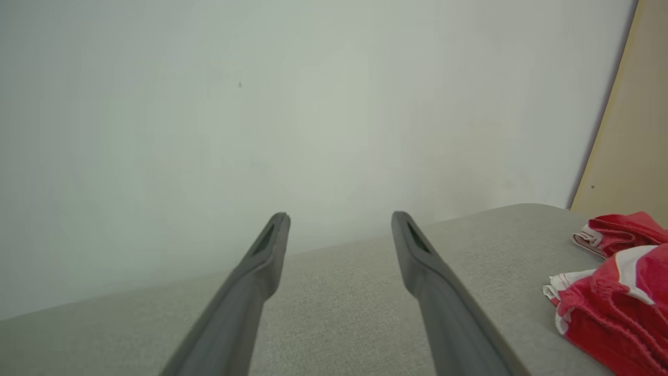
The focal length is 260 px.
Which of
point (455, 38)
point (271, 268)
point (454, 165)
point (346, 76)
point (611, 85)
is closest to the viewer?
point (271, 268)

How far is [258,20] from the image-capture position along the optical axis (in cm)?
46.7

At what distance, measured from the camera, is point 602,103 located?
100.1 cm

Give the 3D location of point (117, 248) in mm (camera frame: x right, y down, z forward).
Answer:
(-417, 130, 488)

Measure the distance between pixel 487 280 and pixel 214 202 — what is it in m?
0.496

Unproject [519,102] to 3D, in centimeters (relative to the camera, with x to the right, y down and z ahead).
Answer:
(59.9, -25.2, 80.2)

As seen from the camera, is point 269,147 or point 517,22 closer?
point 269,147

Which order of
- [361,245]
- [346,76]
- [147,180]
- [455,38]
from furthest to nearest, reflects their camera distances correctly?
[455,38] > [346,76] > [147,180] > [361,245]

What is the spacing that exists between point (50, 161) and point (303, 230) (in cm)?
49.1

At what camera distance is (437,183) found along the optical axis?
0.771 m

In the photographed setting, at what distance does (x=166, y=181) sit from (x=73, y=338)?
301 mm

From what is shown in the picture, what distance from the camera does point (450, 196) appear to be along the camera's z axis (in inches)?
31.88

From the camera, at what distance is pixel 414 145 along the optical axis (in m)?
0.695

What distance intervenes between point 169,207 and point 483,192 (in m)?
0.911

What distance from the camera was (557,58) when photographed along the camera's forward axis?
0.806 metres

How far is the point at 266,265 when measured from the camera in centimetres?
7.8

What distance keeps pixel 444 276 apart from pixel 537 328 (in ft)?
0.852

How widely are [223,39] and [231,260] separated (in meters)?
0.458

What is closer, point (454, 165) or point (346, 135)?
point (346, 135)

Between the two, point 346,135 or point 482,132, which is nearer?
point 346,135

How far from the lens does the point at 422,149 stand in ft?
2.326

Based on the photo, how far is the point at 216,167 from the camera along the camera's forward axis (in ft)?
1.694

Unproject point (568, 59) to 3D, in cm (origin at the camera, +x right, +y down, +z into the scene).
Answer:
(80.3, -41.6, 82.8)
